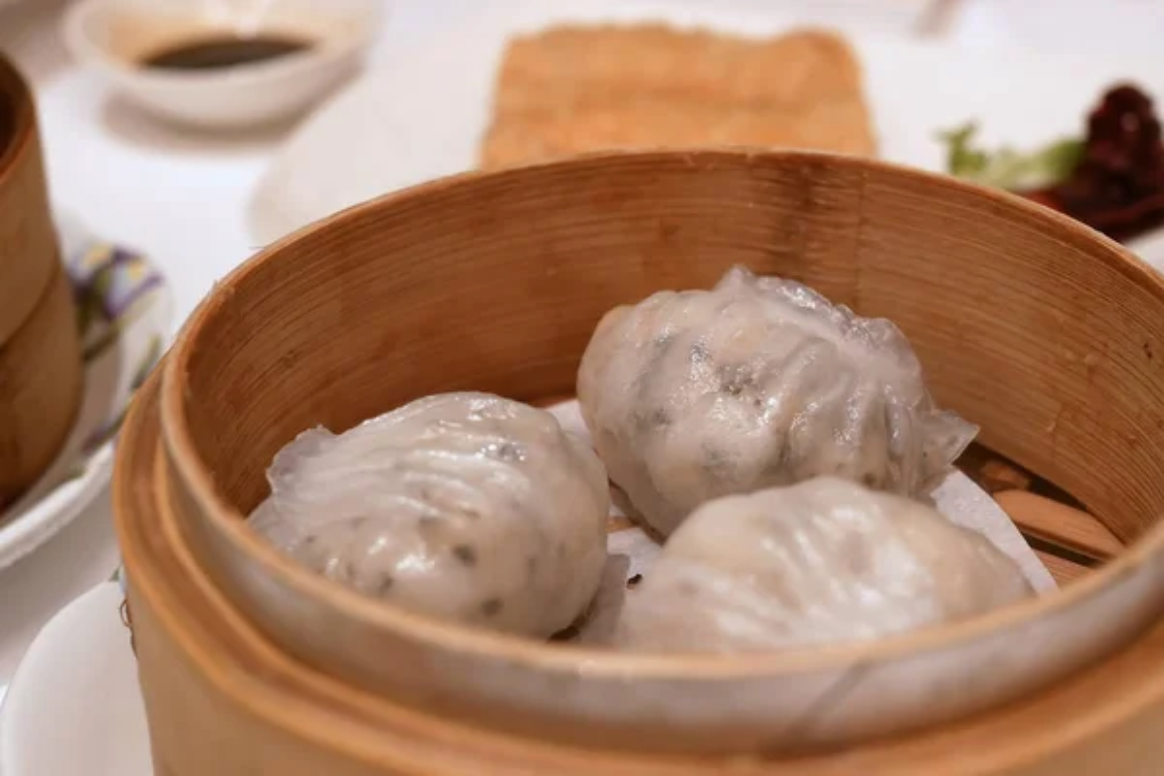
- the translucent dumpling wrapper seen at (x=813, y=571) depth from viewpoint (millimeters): 303
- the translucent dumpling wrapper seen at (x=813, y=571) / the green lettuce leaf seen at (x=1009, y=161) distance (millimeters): 258
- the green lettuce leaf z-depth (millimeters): 529
